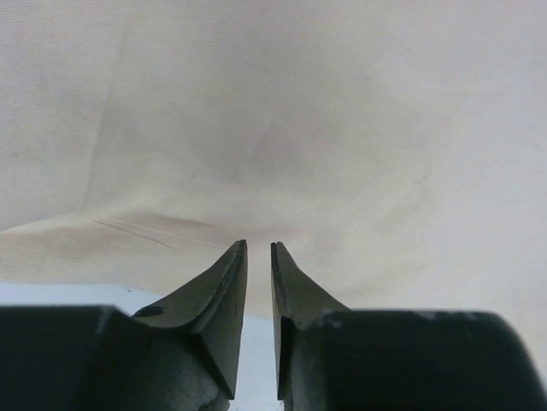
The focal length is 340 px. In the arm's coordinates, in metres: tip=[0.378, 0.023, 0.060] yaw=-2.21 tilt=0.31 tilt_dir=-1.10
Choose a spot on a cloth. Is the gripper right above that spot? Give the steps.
Cloth: at (365, 134)
Going straight down, the gripper lands at: (253, 196)
Gap right in the picture ≈ 0.058 m
Gap up in the picture ≈ 0.032 m
Picture right, in the arm's axes = (cos(yaw), sin(yaw)) = (cos(-2.21), sin(-2.21)) = (-0.597, -0.803)
Picture up, in the arm's axes = (-sin(yaw), cos(yaw)) = (0.803, -0.597)
Move = gap right * picture right + gap up * picture up = 0.058 * (-0.597, -0.803) + 0.032 * (0.803, -0.597) = (-0.009, -0.066) m
New position = tip + move = (0.378, 0.023) + (-0.009, -0.066) = (0.369, -0.043) m
Length of the move = sqrt((-0.009)^2 + (-0.066)^2) = 0.067 m
Lined up (within 0.02 m)? 0.067 >= 0.02, so no
